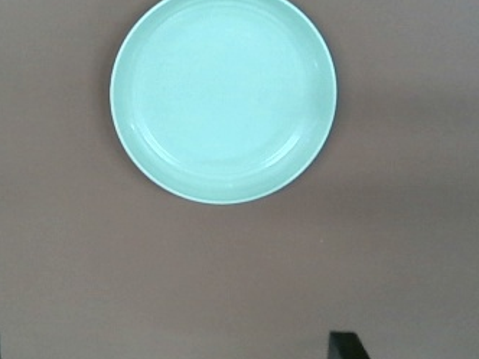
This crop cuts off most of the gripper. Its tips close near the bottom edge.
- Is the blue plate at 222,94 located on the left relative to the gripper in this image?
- Nope
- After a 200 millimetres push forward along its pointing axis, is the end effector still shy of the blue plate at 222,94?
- Yep
